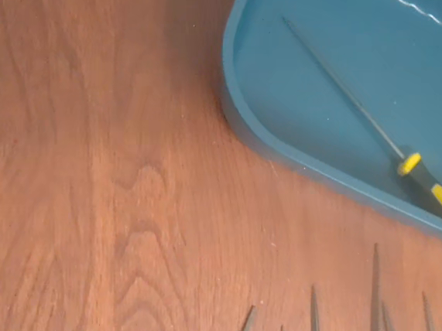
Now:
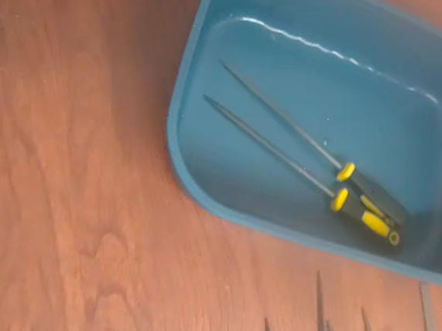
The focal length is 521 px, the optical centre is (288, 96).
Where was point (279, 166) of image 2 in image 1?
[341, 120]
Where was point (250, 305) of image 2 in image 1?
[296, 268]
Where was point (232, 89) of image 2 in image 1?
[296, 30]
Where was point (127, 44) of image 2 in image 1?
out of view
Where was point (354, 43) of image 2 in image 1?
out of view
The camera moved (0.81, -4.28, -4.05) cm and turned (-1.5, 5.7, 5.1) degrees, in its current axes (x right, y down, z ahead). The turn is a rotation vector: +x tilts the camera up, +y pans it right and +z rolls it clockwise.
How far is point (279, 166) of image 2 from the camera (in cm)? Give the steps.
Match in image 1: (341, 120)
Lens distortion: small, but non-square pixels can throw off triangulation
Depth ≈ 37.4 cm
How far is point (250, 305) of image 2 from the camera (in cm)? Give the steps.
Match in image 1: (296, 268)
Lens distortion: small, but non-square pixels can throw off triangulation
Depth ≈ 34.5 cm
